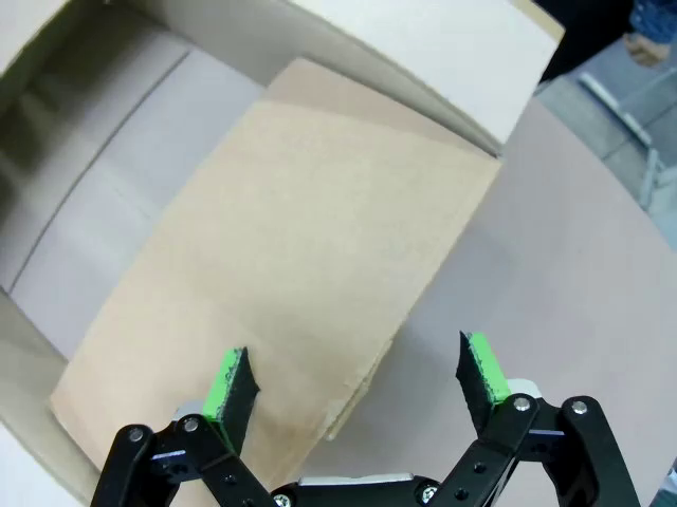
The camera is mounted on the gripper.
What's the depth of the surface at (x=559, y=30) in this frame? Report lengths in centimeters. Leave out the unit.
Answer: 17.8
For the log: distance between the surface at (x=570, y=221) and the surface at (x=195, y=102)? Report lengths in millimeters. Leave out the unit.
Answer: 312
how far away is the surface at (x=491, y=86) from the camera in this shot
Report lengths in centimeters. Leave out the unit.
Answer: 16.7
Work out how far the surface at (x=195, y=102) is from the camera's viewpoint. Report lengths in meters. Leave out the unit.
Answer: 0.252
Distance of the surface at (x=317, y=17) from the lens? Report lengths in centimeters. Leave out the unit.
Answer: 15.9
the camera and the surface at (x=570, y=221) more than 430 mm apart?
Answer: no
